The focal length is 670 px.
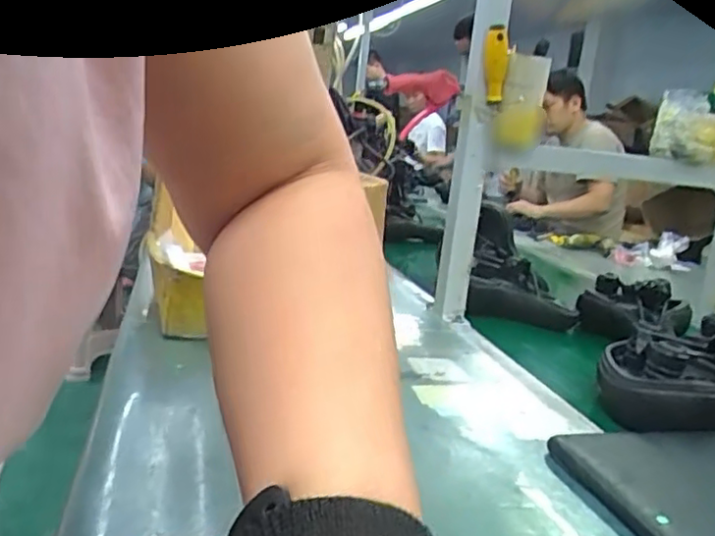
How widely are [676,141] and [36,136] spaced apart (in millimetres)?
1013

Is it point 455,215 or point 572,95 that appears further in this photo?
point 572,95

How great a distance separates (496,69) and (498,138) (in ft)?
0.329

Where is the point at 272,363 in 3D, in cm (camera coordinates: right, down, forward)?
(-3.2, 3.6, 24.8)

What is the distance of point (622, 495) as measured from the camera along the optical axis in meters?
0.601

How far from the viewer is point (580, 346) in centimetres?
105.6

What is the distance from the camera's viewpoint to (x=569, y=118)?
80.10 inches

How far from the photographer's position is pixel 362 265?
278 millimetres

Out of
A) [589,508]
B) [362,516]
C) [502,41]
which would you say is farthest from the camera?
[502,41]

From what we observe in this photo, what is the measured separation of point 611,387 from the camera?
79.2cm

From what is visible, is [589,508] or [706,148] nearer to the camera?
[589,508]

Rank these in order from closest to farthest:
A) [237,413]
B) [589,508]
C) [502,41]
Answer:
[237,413] < [589,508] < [502,41]

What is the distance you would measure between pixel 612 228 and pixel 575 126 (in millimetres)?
327

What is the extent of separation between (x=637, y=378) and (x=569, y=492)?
207mm

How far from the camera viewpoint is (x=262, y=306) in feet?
0.861

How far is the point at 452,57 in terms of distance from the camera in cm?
225.4

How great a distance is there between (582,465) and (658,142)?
0.600 meters

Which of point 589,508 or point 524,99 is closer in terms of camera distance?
point 589,508

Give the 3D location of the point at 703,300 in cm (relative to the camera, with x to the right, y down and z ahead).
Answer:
(57.9, 5.5, 111.5)

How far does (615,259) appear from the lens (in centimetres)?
164.5

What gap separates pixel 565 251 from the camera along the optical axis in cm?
175.9

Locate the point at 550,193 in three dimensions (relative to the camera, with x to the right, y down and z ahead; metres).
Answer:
(0.629, -0.242, 2.175)

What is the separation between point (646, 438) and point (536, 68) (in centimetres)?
51.0
